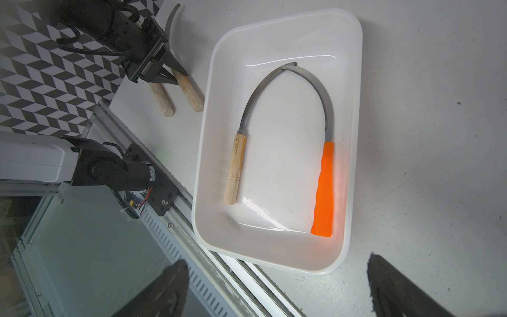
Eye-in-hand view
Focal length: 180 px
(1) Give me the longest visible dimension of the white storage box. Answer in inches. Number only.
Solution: 13.6
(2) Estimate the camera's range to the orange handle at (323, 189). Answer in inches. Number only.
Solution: 11.3
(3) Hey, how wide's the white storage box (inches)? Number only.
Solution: 9.4
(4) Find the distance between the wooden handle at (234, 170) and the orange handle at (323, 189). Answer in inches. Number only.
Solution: 6.2
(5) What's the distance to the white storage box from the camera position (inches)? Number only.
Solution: 12.1
